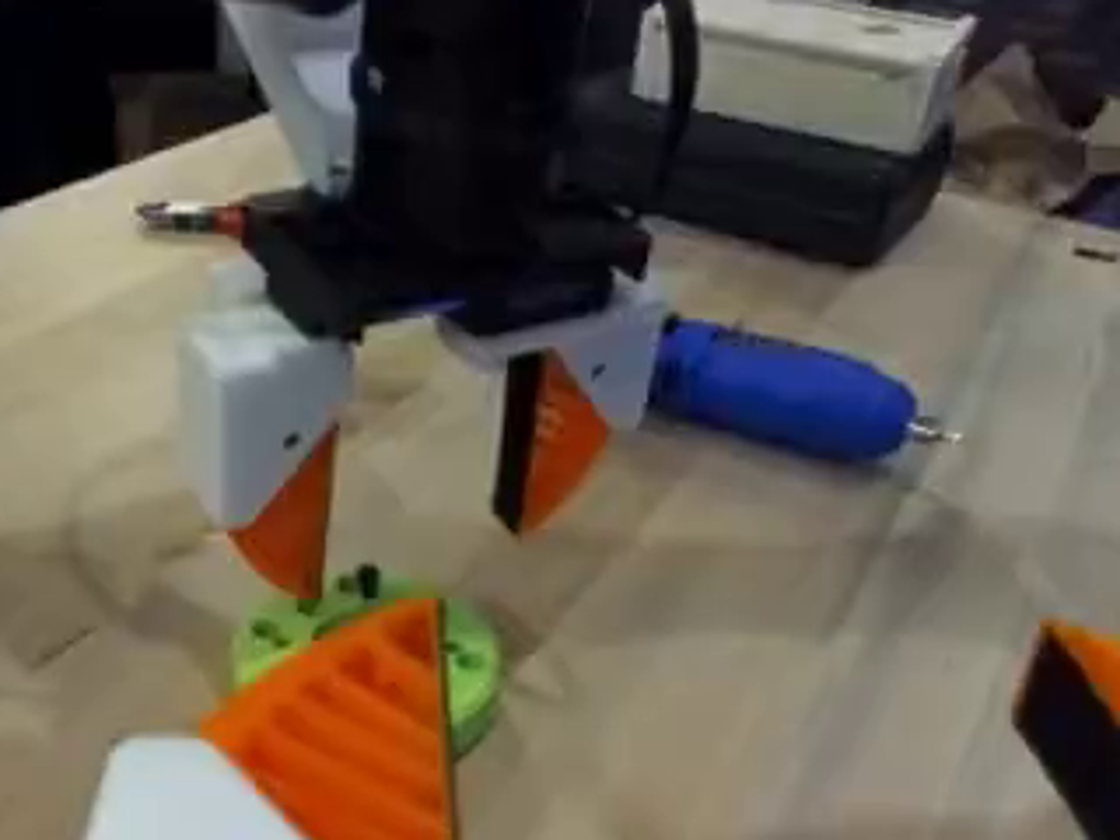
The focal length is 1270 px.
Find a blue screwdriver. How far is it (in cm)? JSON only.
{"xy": [796, 397], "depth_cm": 56.4}
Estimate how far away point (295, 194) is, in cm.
35.8
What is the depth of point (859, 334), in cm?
70.2
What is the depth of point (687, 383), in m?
0.58
